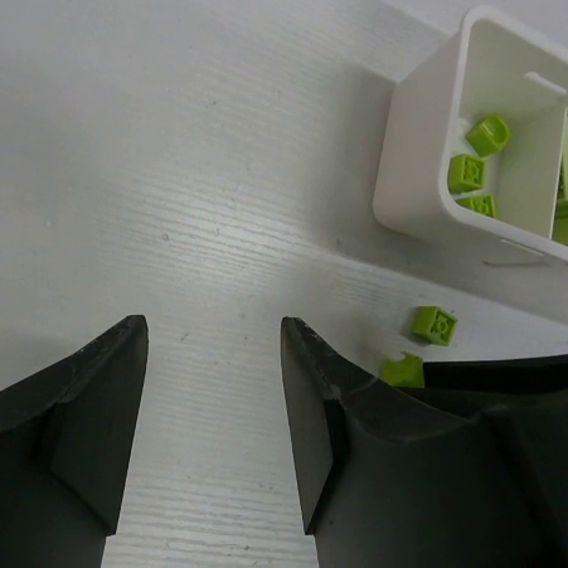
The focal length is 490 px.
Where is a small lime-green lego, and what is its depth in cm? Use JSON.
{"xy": [490, 136], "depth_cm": 27.6}
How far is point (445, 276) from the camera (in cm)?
27.4
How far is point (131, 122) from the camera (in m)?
0.22
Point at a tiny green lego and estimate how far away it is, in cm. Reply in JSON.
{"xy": [433, 323], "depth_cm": 25.7}
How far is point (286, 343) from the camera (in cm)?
14.0
